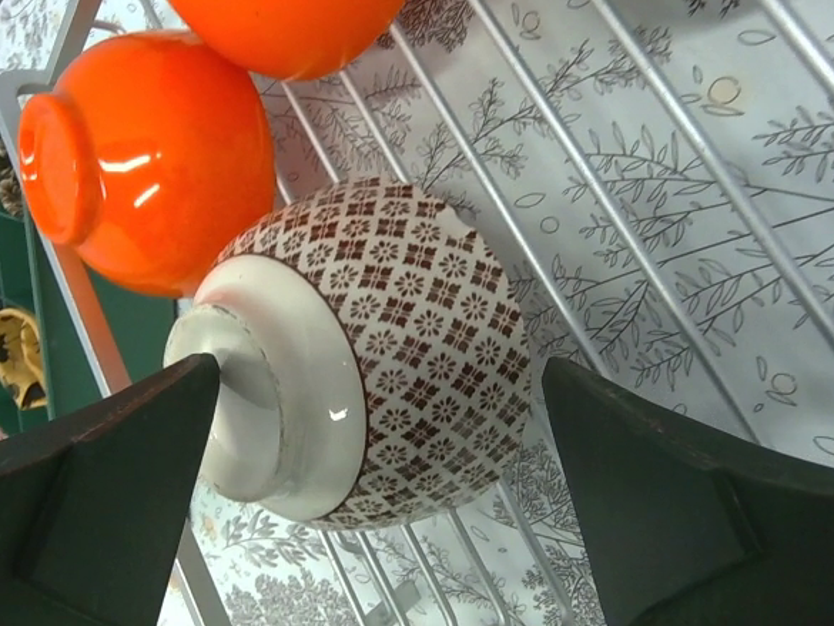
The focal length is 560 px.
<question>left or right for the orange bowl @ [290, 17]</question>
<answer>Left</answer>
<question>Please find the distance between the dish rack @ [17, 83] and the gripper's fingertips.</question>
<answer>9.1 inches</answer>
<question>gripper pushed 1 inch where it points... still short of the orange bowl @ [290, 17]?</question>
<answer>Yes</answer>
